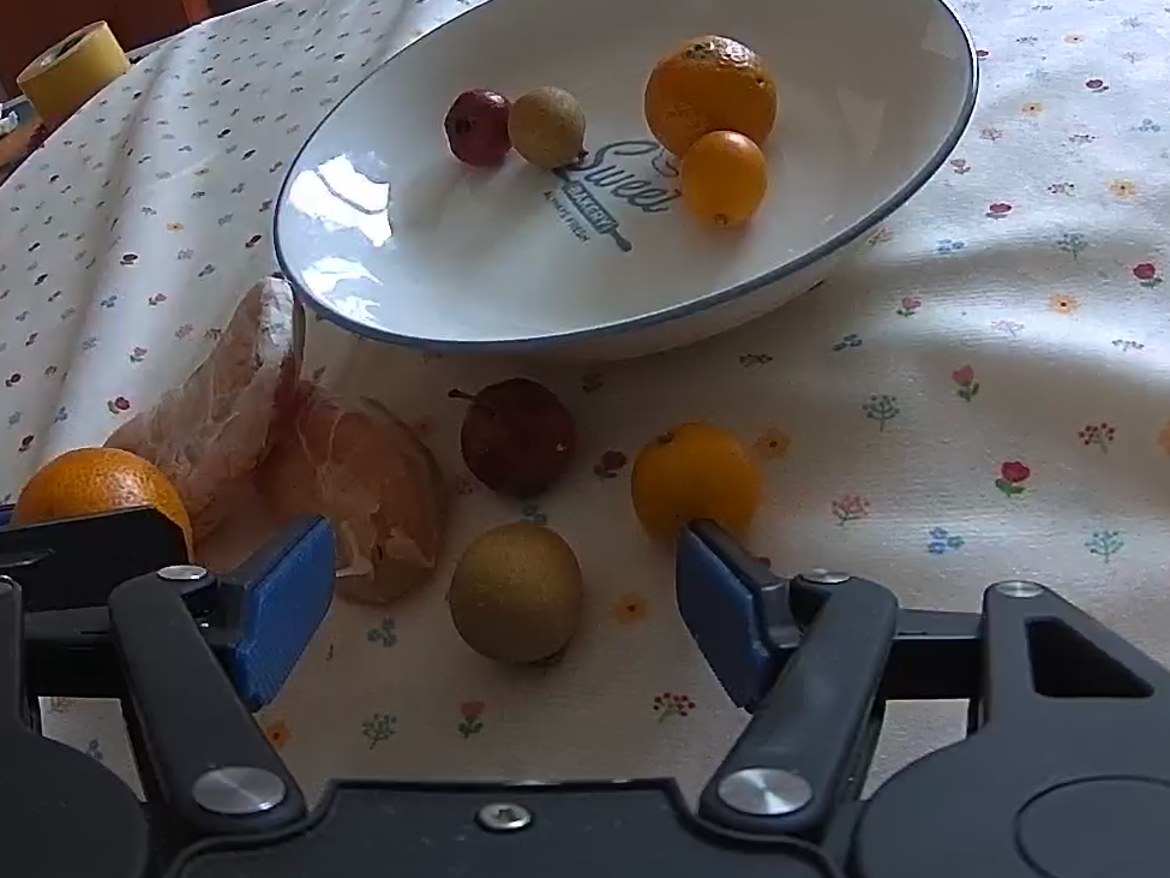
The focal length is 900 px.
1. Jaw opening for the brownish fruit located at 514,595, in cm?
2.6 cm
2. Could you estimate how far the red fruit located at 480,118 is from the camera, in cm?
29.5 cm
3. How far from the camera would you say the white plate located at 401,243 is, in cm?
28.1 cm
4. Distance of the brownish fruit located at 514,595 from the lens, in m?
0.163 m
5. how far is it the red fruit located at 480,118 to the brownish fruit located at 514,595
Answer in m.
0.178 m
